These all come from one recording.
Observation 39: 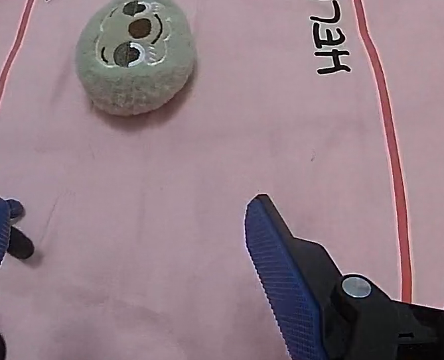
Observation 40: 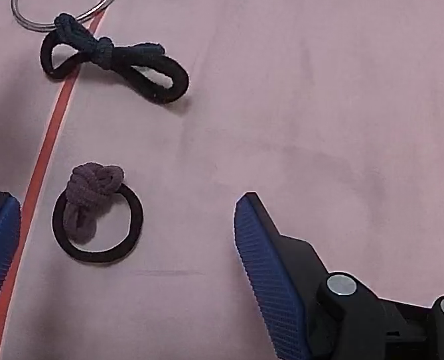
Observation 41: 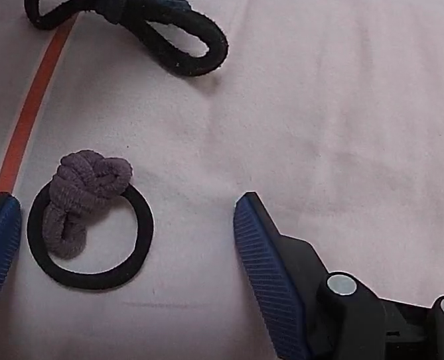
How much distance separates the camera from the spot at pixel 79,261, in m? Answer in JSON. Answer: {"answer_m": 0.110}
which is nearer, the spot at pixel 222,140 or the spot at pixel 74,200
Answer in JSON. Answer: {"answer": "spot at pixel 74,200"}
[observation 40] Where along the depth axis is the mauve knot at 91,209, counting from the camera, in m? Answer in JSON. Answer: {"answer_m": 0.153}
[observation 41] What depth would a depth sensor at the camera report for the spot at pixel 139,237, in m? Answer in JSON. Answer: {"answer_m": 0.113}
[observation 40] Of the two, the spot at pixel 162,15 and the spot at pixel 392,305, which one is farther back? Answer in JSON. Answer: {"answer": "spot at pixel 162,15"}
